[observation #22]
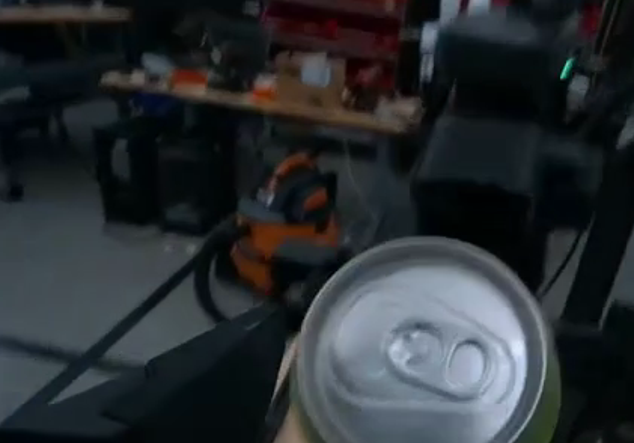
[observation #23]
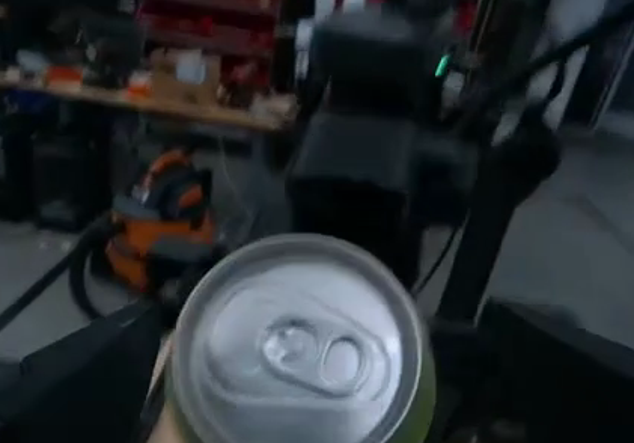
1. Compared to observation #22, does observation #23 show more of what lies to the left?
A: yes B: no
B
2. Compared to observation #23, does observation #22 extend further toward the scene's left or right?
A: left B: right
A
